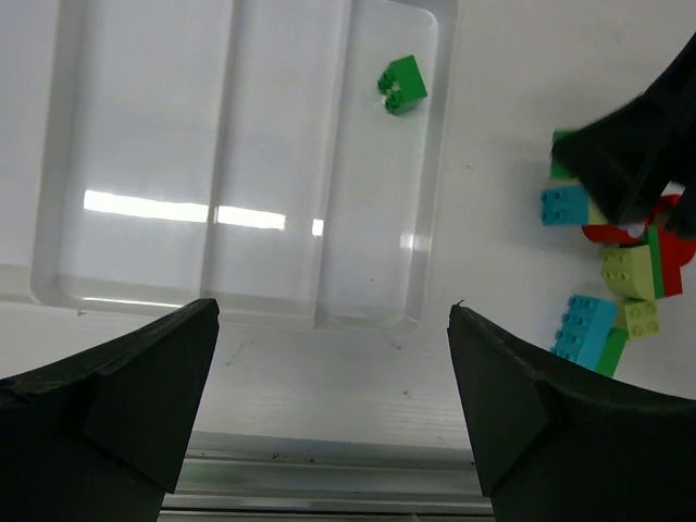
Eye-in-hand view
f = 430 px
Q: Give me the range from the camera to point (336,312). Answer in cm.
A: ~33.8 cm
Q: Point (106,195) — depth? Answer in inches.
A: ~11.9 in
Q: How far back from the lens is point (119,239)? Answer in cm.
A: ~30.5 cm
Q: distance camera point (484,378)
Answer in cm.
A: ~11.0 cm
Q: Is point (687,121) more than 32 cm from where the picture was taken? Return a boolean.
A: False
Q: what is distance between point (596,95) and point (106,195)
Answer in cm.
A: ~41.2 cm
